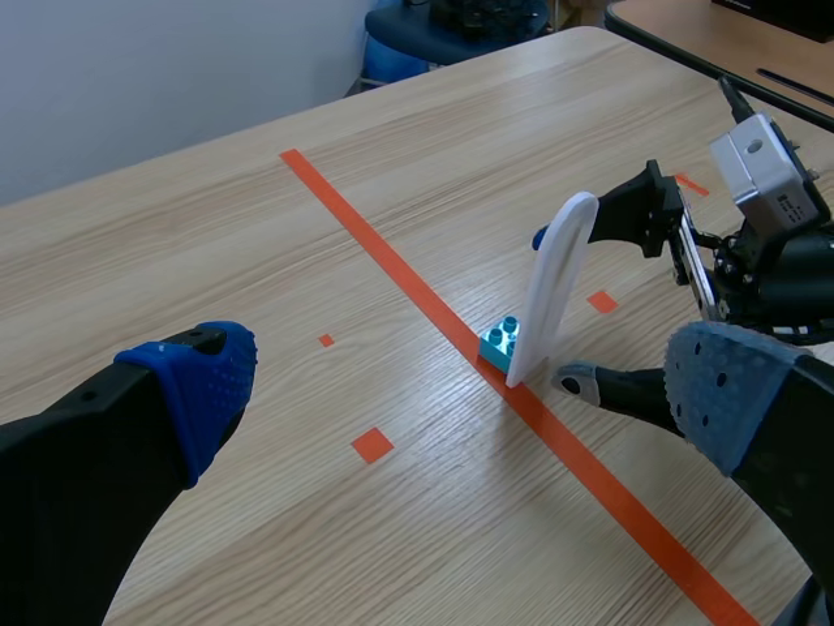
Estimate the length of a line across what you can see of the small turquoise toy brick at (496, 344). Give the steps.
True size ≈ 3.2 cm
Endpoints: (492, 362), (503, 318)
Size in pixels = sqrt((503 - 492)^2 + (362 - 318)^2) = 45 px
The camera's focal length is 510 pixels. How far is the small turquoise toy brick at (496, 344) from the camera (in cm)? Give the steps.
Distance from the camera = focal length * true size / size in pixels = 510 * 3.2 / 45 = 36.3 cm
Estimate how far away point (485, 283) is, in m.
0.416
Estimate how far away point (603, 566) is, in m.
0.284
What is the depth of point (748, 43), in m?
0.734
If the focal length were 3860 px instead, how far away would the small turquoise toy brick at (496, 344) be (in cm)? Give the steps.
Distance from the camera = focal length * true size / size in pixels = 3860 * 3.2 / 45 = 274.5 cm
